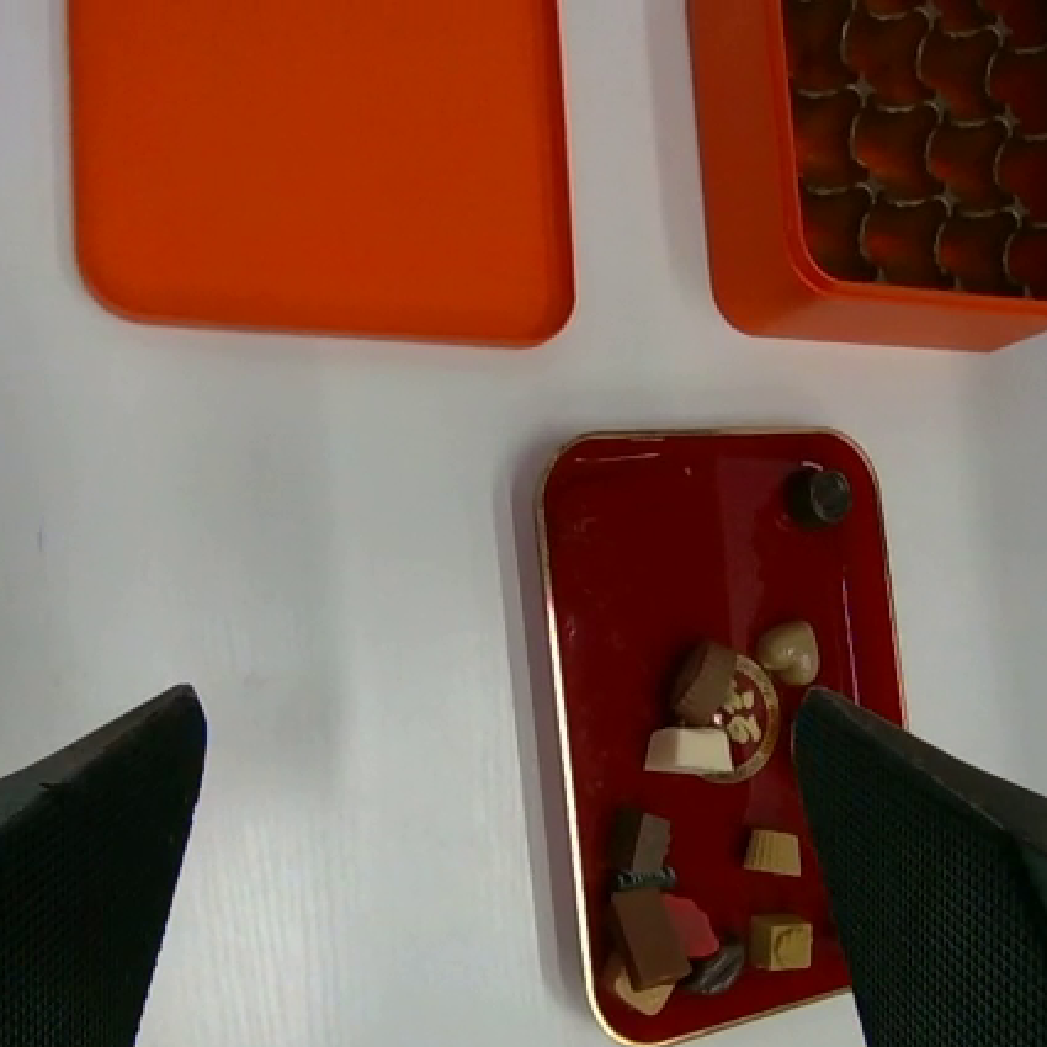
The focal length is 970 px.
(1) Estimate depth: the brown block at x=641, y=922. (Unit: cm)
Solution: 36.7
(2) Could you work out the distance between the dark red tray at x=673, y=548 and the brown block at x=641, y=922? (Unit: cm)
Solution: 15.0
